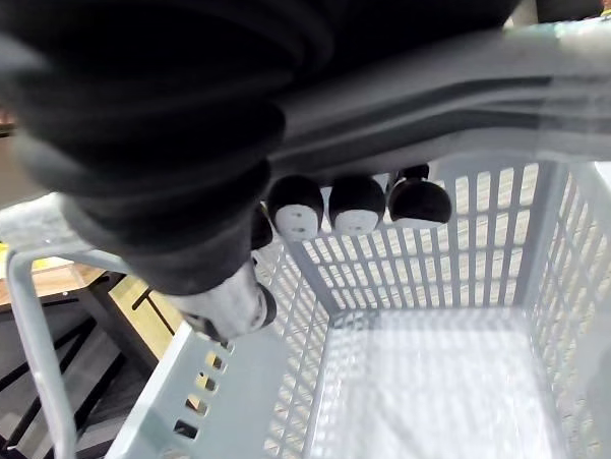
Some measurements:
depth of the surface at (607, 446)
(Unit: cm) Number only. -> 16.1
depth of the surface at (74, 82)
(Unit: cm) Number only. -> 4.1
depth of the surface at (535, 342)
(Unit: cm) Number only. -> 28.8
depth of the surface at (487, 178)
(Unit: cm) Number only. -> 22.8
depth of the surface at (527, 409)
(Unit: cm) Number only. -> 26.3
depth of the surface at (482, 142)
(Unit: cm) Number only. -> 8.0
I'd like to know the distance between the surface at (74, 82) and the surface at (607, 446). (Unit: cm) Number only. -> 26.6
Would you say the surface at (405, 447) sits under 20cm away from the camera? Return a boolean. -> False
